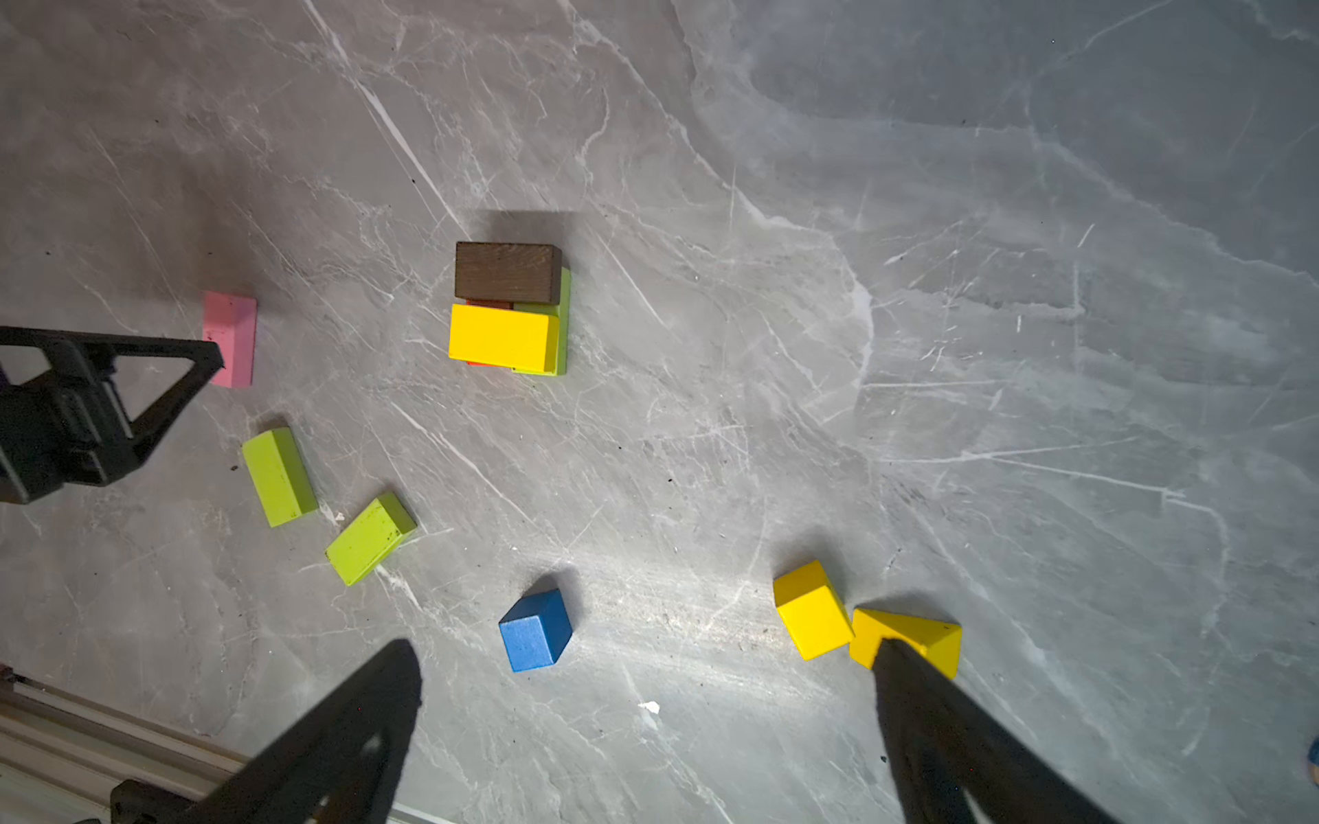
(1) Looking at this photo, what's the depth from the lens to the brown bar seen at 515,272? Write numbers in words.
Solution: Ten inches
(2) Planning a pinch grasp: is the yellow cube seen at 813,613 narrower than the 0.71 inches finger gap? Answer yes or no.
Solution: No
